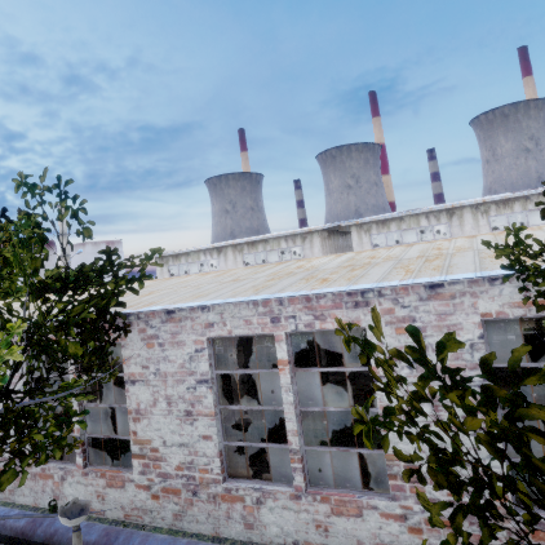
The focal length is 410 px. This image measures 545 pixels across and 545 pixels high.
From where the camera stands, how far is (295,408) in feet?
28.8

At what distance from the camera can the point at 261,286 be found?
407 inches

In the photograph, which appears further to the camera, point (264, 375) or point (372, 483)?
point (264, 375)

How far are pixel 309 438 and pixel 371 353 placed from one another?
8.51 m

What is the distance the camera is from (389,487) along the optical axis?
8.81 meters

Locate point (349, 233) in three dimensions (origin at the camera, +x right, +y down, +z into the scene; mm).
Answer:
(7467, -3879, 39311)

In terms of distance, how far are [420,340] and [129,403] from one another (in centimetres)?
1056

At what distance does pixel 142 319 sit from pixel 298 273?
4120mm

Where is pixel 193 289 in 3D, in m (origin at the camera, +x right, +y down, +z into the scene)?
(-2.25, 0.45, 12.16)

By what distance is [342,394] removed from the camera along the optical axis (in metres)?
17.4

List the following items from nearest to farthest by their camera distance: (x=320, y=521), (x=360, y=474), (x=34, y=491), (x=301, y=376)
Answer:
(x=320, y=521) < (x=360, y=474) < (x=34, y=491) < (x=301, y=376)

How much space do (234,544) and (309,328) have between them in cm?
490

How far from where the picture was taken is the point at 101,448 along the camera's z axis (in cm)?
1313

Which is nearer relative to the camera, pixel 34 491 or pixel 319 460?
pixel 319 460

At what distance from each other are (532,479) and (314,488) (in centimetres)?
823

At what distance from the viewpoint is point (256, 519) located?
935 centimetres

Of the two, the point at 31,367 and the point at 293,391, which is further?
the point at 293,391

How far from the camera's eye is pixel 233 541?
956 centimetres

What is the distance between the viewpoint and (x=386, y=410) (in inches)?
90.7

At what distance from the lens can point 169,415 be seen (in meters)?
10.3

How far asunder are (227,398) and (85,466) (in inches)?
302

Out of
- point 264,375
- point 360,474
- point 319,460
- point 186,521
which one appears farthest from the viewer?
point 264,375

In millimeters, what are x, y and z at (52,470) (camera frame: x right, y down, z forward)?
(-5900, 5263, 12260)
